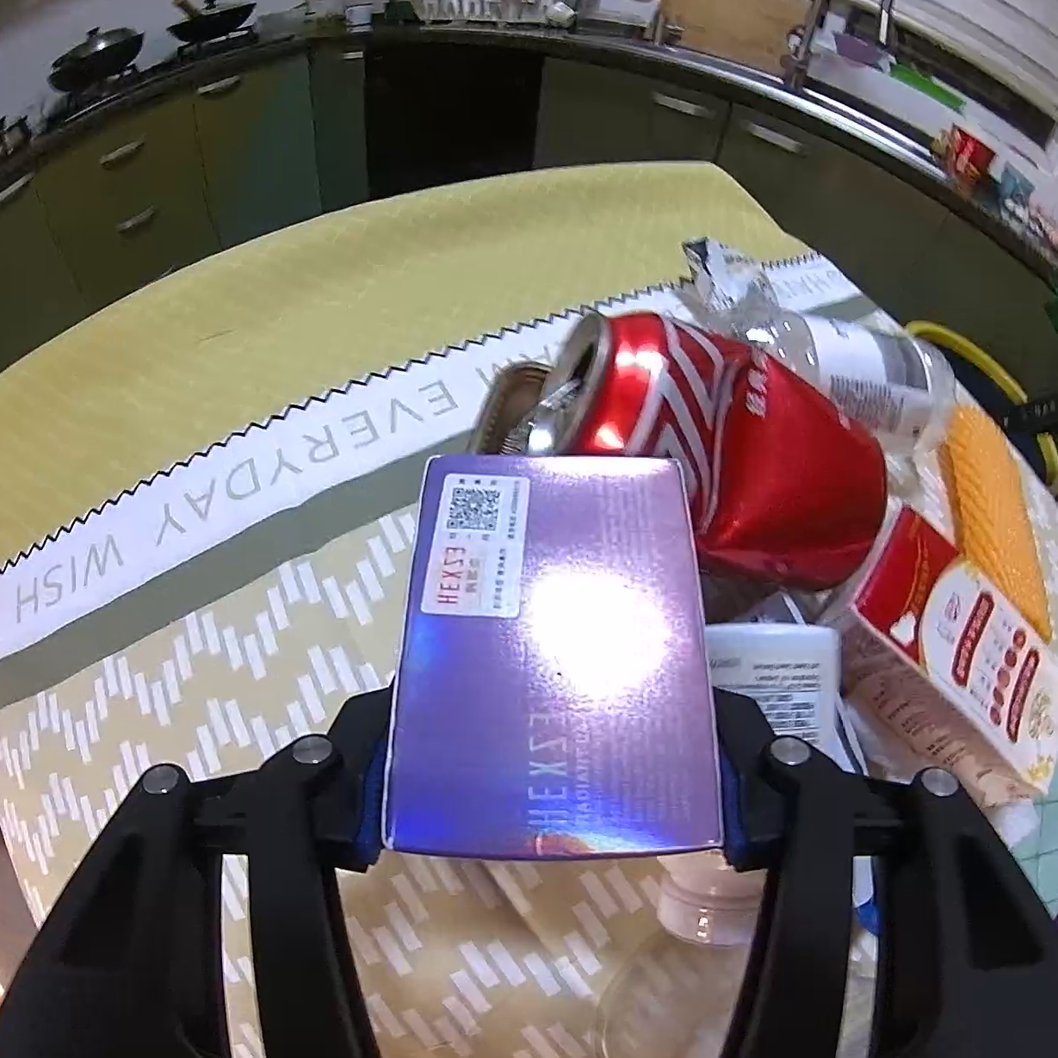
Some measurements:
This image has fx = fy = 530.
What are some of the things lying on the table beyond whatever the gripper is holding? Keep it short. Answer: Crushed can, clear plastic bottle, small carton, orange sponge-like item
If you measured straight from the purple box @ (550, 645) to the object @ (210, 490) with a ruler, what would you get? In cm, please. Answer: About 17 centimetres, straight-line.
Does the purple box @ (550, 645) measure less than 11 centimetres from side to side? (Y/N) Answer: Y.
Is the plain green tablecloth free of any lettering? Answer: No, it's yellow and beige with printed words.
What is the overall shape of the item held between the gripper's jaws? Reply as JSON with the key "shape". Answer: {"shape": "rectangular box"}
